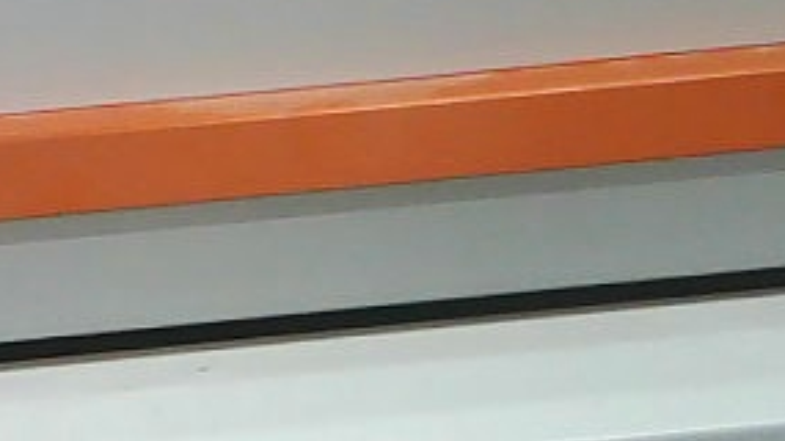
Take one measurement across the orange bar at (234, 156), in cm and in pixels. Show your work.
Physical span ≈ 2.5 cm
Edges: (229, 98), (238, 197)
Span in pixels = √((238 − 229)² + (197 − 98)²) = 99 px
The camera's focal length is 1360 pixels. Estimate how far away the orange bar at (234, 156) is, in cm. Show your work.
Distance from the camera = focal length × physical span ÷ span in pixels = 1360 × 2.5 ÷ 99 = 34.3 cm
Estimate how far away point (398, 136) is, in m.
0.330
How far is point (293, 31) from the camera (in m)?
0.341
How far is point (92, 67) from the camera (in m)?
0.340
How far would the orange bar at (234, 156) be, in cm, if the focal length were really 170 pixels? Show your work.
Distance from the camera = focal length × physical span ÷ span in pixels = 170 × 2.5 ÷ 99 = 4.3 cm
